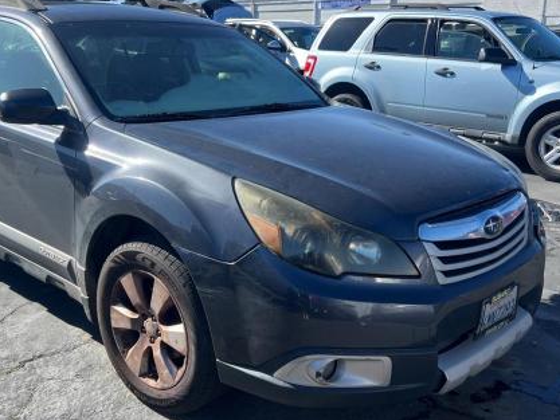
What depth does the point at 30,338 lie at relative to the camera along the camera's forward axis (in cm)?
379

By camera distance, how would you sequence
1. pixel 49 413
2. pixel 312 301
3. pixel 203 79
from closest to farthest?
pixel 312 301 → pixel 49 413 → pixel 203 79

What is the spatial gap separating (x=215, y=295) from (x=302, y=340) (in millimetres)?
378

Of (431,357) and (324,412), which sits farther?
(324,412)

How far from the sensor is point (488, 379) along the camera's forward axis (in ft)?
11.3

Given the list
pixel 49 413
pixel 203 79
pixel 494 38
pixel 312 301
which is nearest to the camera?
pixel 312 301

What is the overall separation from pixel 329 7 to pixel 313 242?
32.1 metres

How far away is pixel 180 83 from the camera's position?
3.67 m

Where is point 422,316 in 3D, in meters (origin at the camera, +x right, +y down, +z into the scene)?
(0.51, 0.38, 2.51)

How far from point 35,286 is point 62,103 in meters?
1.67

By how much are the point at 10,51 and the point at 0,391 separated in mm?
1880

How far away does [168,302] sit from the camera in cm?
287

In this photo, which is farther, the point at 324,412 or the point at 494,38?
the point at 494,38

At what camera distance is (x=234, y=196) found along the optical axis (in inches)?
104

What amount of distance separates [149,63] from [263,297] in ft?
5.74

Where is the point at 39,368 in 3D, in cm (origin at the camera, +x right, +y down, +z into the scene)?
(-124, 82, 347)

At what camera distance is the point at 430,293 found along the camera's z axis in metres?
2.54

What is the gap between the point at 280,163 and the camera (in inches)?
111

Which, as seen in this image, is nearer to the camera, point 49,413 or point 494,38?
point 49,413

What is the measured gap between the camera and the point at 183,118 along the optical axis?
336 centimetres

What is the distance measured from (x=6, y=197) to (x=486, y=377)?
8.85 feet

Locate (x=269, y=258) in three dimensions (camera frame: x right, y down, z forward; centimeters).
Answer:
(-4, 18, 250)

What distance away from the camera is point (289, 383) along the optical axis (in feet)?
8.40
